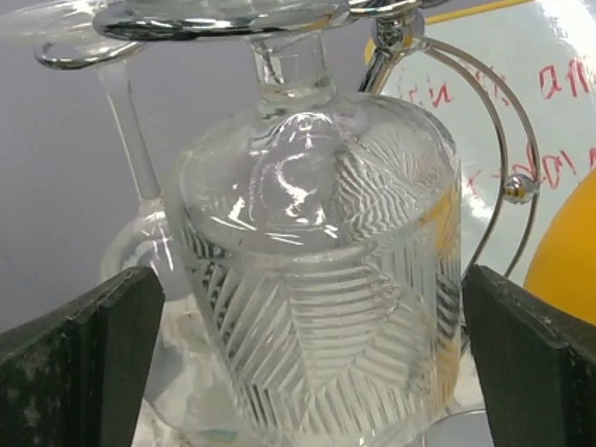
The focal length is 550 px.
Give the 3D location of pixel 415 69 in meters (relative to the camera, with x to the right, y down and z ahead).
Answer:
(0.109, -0.143, 0.504)

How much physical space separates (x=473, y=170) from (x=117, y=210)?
38.7 centimetres

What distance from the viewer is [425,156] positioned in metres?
0.12

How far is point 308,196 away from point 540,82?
428 millimetres

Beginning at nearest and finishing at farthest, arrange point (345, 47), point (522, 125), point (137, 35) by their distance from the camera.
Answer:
point (137, 35)
point (522, 125)
point (345, 47)

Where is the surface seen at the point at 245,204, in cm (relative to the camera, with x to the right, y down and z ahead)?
(-1.1, -0.4, 11.4)

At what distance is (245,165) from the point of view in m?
0.12

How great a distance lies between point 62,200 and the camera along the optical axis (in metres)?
0.61

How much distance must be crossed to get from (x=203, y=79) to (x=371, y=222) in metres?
0.51

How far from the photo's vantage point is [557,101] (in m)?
0.46

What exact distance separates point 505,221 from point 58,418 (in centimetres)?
43.0

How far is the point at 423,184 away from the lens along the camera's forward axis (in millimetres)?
115

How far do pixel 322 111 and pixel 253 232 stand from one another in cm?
2.9

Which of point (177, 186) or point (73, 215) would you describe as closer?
point (177, 186)

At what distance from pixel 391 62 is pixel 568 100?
32.9cm

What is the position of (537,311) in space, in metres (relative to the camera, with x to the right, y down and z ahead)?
(0.046, 0.017, 0.103)

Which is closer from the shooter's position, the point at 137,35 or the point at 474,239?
the point at 137,35

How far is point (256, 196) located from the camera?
0.11 meters

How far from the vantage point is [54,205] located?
2.005 feet

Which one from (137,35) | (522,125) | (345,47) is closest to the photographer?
(137,35)

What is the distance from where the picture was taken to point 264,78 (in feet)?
0.36

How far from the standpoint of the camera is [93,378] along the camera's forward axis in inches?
4.32
